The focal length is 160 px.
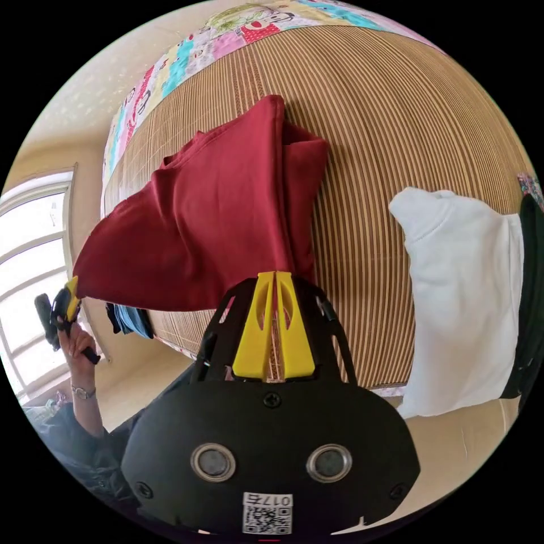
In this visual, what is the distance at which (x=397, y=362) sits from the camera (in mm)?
166

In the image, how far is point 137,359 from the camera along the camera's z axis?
4.139ft

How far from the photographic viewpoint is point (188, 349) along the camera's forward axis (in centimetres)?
39.1

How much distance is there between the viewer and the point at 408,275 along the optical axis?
143mm

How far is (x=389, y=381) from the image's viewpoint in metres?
0.174

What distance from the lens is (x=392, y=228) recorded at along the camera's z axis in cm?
14.1

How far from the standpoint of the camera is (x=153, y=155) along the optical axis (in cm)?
28.0

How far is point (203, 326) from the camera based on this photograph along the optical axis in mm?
324
